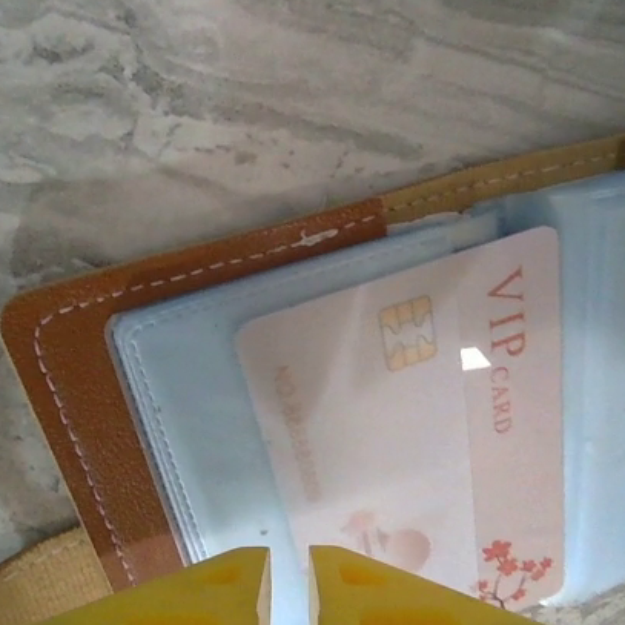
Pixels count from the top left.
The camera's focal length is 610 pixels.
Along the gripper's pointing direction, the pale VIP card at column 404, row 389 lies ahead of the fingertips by 19 millimetres.
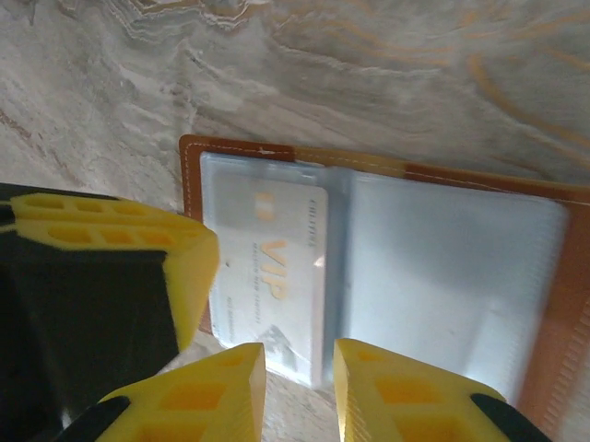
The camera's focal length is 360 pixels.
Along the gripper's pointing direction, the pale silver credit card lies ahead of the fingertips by 60 millimetres.
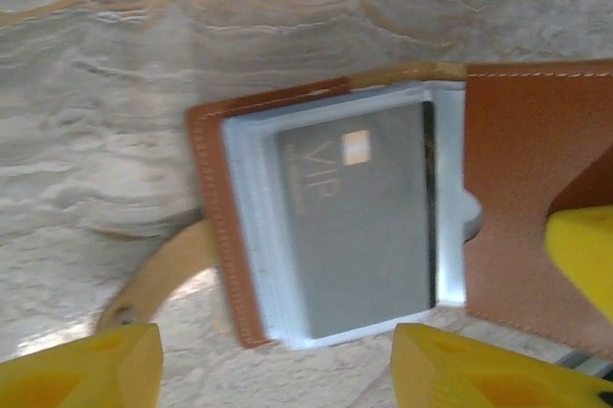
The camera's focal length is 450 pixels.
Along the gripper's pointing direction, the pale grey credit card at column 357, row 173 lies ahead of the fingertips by 68 millimetres.
